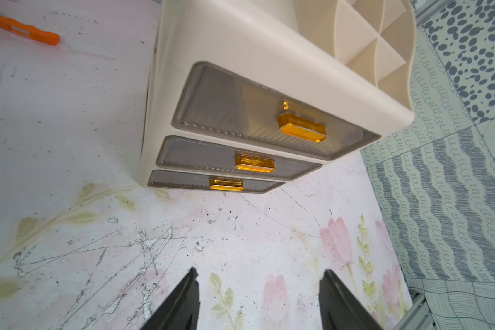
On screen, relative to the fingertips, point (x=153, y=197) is higher.
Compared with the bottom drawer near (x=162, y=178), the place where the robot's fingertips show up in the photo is lower.
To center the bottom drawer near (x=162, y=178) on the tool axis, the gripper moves 12 cm to the left and 3 cm down.
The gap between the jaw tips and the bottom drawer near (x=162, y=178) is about 19 cm.
